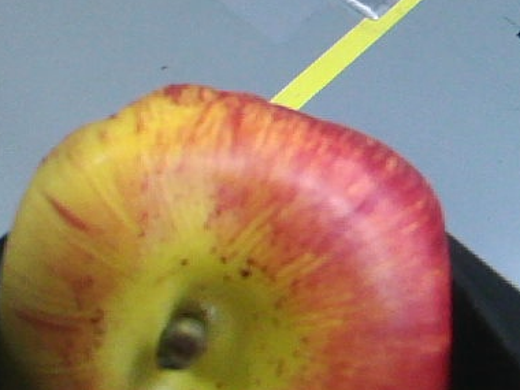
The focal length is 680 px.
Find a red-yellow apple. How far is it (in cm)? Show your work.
Pixel: (221, 288)
Edges: (2, 268), (449, 268)
Size in pixels = 449 - 2 = 447 px
True size ≈ 6.0 cm
Depth = focal length · true size / size in pixels = 680 · 6.0 / 447 = 9.1 cm
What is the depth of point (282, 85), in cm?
132.1
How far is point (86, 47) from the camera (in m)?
1.394
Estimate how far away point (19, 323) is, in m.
0.089
